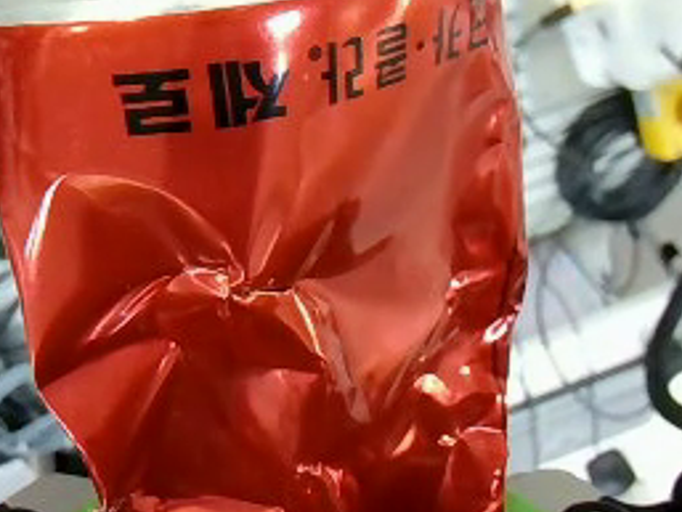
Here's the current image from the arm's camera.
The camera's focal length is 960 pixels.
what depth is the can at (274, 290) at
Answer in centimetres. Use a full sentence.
The range from the camera to the can at (274, 290) is 9.7 cm.
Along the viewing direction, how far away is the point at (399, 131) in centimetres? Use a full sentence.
From the look of it, the point at (399, 131) is 9.7 cm from the camera.
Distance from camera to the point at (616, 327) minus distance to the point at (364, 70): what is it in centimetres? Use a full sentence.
The point at (616, 327) is farther from the camera than the point at (364, 70) by 91.3 cm.
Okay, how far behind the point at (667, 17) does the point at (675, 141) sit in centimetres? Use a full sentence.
The point at (675, 141) sits deeper in the scene than the point at (667, 17), by 21.6 cm.
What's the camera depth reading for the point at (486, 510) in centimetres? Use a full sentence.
From the viewpoint of this photo, the point at (486, 510) is 11.0 cm away.
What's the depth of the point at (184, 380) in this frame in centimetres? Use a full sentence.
Looking through the camera, the point at (184, 380) is about 9.9 cm away.
